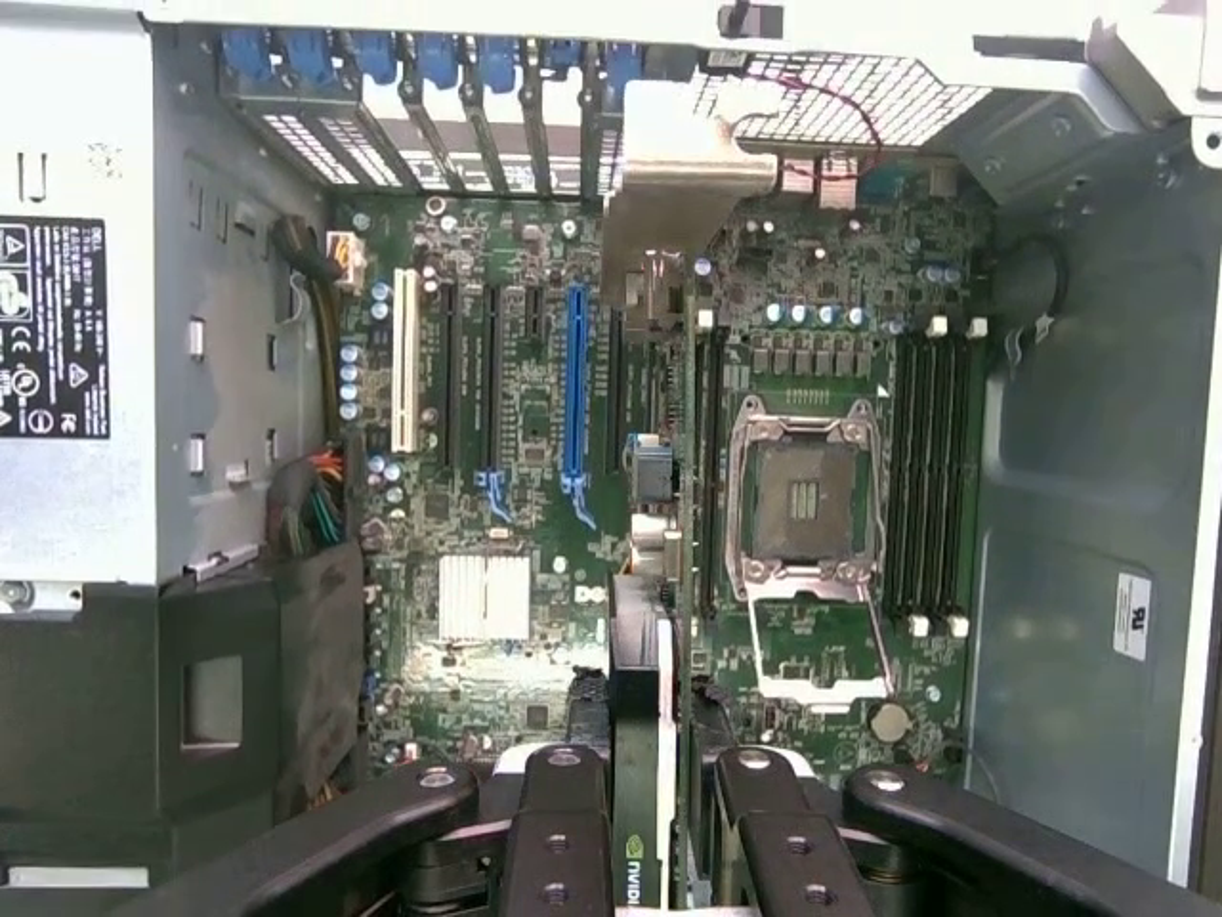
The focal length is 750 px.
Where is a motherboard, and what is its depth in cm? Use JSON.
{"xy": [520, 421], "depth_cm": 37.0}
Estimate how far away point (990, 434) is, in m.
0.377
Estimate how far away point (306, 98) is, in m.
0.252
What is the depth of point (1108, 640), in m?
0.283
